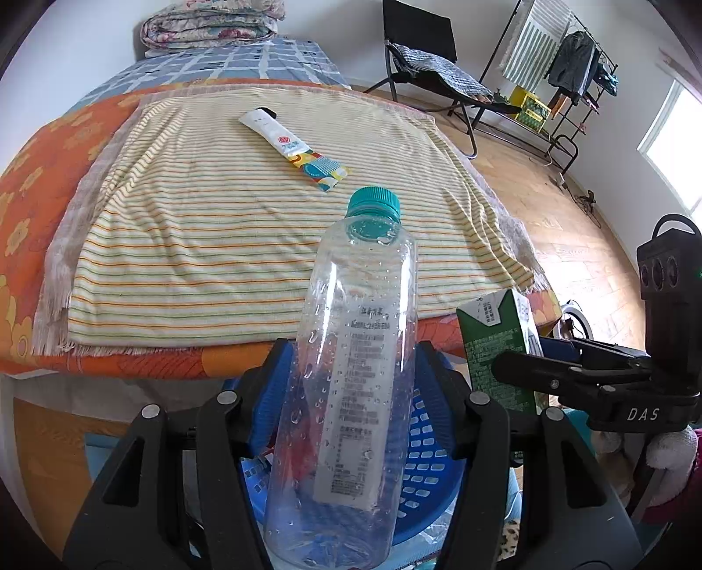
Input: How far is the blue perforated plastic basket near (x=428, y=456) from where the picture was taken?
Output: Around 0.266 m.
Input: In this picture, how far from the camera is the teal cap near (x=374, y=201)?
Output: 0.141 m, roughly.
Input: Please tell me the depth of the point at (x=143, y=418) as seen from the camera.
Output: Looks like 0.055 m.
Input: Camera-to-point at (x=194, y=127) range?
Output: Roughly 0.296 m.
